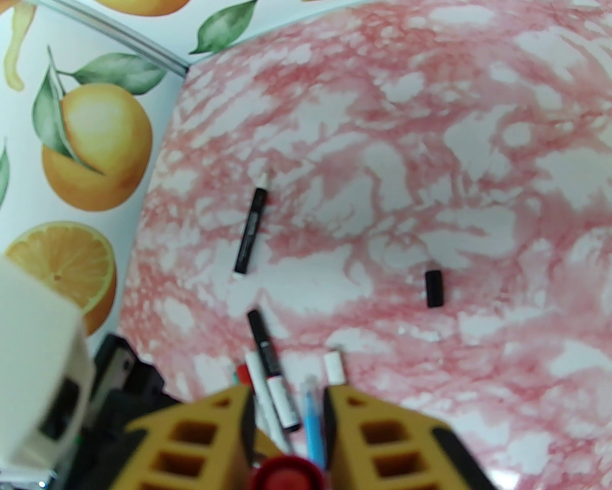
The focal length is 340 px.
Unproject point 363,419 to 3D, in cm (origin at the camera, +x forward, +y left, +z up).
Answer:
(7.0, -1.4, -4.0)

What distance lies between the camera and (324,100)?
1.273 ft

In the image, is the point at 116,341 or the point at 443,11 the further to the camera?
the point at 443,11

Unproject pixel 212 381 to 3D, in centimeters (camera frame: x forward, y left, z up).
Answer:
(40.2, 11.9, -17.8)

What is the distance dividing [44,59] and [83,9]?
0.439 ft

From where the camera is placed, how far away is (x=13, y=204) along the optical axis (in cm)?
45.2

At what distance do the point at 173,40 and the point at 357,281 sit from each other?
644 millimetres

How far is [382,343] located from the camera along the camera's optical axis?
0.949ft

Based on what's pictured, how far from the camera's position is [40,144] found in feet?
1.569

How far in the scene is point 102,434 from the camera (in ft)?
0.320

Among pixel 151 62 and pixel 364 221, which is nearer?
pixel 364 221

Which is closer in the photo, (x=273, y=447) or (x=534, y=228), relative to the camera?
(x=273, y=447)

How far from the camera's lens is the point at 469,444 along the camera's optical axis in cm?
21.8

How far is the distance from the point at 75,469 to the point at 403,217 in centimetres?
30.5

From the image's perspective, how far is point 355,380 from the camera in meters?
0.295

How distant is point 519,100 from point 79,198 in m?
0.741

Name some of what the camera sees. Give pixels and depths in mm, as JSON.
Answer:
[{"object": "black pen", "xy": [251, 232], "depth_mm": 395}, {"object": "round red pen cap", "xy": [287, 485], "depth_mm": 59}, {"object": "loose black cap", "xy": [434, 288], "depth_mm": 261}]

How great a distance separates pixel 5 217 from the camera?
0.439 metres
